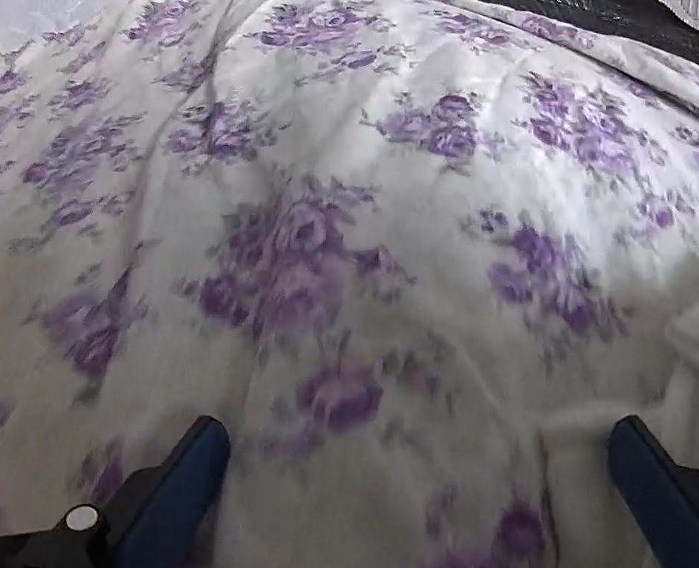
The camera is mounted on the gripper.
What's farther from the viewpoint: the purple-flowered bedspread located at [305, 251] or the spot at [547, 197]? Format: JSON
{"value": "spot at [547, 197]"}
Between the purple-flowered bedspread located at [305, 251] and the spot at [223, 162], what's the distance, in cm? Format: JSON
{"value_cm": 6.7}
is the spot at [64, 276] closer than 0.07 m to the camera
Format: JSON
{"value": false}
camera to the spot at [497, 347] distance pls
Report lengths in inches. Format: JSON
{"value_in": 4.9}
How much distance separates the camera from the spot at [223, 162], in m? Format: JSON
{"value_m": 0.178}
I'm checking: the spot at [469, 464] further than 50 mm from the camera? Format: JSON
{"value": true}
